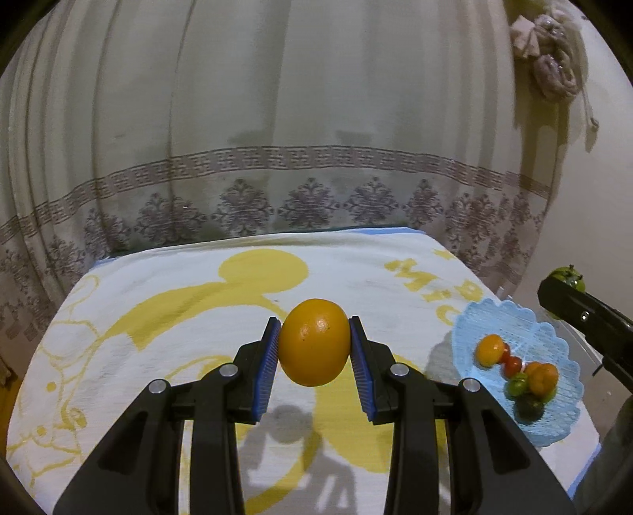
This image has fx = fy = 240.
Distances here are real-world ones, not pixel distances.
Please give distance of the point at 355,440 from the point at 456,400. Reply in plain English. Just about 17.1 centimetres.
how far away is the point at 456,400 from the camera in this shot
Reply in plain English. Estimated at 6.4 centimetres.
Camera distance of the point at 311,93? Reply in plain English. Its depth is about 41.0 centimetres.
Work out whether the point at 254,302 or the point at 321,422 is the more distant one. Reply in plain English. The point at 254,302 is further.
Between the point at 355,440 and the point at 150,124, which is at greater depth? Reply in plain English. The point at 150,124 is the farther one.
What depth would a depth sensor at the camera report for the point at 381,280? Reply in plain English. Roughly 38.2 centimetres from the viewpoint.
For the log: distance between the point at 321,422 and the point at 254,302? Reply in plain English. Just about 19.4 centimetres.
